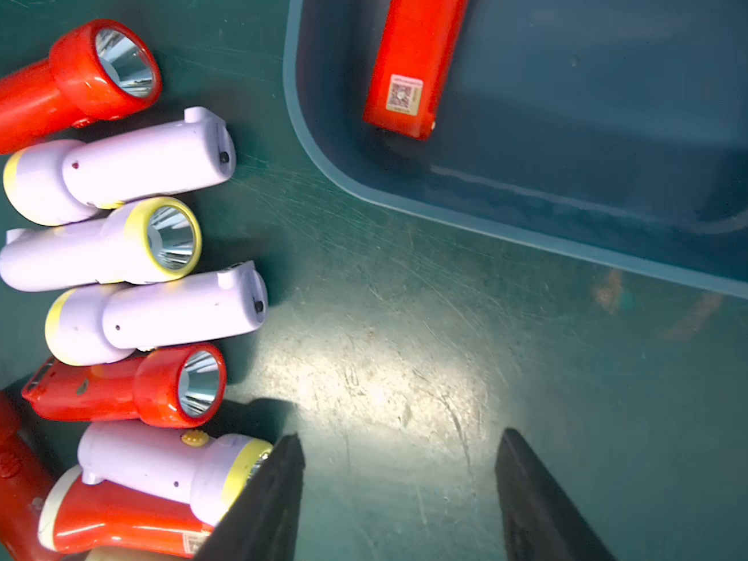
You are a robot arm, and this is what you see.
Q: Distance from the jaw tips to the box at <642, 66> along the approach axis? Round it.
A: About 0.15 meters along the axis.
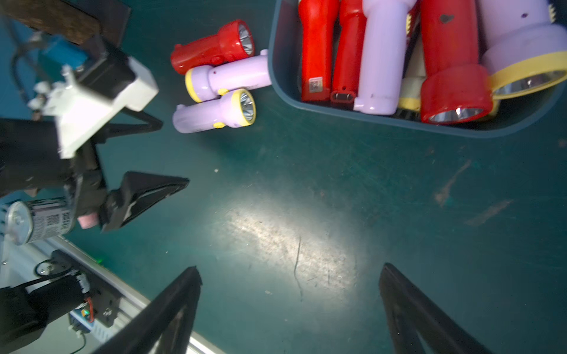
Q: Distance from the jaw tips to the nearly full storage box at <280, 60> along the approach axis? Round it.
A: About 0.19 meters along the axis.
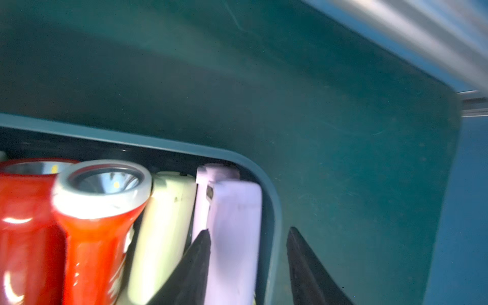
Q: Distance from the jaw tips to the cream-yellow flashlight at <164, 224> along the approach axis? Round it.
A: About 0.03 meters along the axis.
